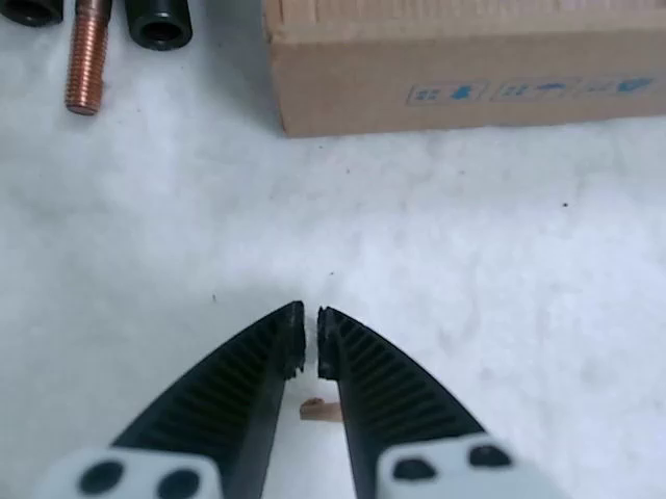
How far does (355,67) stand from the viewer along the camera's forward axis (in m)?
0.120

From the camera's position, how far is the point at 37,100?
0.155m

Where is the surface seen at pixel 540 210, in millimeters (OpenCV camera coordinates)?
(72, -14, 171)

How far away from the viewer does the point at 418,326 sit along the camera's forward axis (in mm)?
163

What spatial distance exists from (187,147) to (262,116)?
28mm

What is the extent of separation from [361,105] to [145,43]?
0.252ft

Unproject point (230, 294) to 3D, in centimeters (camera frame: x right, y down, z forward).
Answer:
(-3.7, 1.5, 15.6)

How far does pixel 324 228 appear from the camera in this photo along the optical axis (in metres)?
0.163

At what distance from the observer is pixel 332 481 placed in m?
0.150

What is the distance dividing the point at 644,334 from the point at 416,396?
117mm

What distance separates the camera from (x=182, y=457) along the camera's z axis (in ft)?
0.252

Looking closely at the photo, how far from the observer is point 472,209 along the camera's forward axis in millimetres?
169

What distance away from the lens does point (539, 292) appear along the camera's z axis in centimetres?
16.8

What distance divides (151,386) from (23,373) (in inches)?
1.53

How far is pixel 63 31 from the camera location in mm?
157

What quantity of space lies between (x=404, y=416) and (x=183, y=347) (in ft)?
0.283

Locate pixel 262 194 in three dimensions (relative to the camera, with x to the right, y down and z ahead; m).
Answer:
(-0.028, -0.019, 0.162)

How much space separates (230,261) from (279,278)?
0.017 meters
